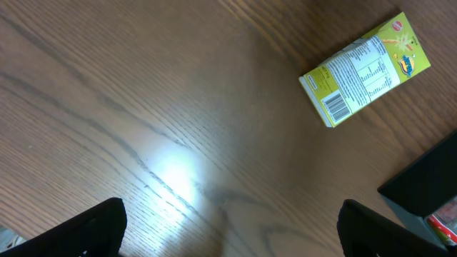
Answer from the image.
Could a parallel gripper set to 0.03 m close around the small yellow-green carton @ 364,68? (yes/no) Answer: no
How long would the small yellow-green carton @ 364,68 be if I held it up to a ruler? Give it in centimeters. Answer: 15.1 cm or so.
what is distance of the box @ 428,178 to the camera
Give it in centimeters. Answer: Roughly 30.2 cm.
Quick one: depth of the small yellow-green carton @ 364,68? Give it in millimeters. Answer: Close to 287 mm.
